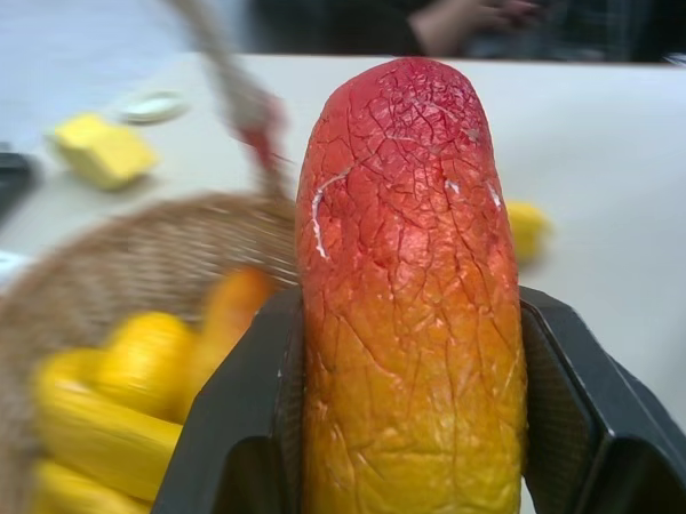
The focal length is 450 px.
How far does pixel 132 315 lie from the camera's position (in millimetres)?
277

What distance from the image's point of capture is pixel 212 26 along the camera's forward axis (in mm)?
170

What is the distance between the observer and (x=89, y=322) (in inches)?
10.23

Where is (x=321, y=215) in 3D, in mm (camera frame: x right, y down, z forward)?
(-4, -8, 82)

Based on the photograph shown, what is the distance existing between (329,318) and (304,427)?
0.017m

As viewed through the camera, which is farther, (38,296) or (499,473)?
(38,296)

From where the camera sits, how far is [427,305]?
68mm

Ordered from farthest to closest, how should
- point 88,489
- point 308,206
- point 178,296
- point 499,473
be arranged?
point 178,296
point 88,489
point 308,206
point 499,473

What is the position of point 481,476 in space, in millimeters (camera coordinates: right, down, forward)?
(19, 30, 60)

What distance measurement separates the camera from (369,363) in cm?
6.7

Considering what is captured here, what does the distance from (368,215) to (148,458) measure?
16.8cm

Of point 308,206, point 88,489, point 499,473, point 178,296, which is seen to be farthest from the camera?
point 178,296

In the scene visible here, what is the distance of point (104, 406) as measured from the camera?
0.668 ft

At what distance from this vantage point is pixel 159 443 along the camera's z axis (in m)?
0.188

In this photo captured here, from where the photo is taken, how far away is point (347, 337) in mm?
70

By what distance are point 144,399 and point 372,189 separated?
0.606 feet

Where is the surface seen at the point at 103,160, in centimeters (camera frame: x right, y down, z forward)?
(-25.1, -10.1, 47.4)

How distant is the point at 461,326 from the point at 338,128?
4.7 cm

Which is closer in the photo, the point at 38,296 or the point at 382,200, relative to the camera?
the point at 382,200

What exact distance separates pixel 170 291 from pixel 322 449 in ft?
0.826

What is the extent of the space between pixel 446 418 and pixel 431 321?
1.4 cm

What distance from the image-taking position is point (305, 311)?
0.078m

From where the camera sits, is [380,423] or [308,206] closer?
[380,423]
